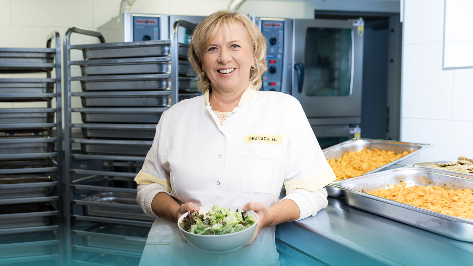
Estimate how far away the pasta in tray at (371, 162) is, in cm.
199.8
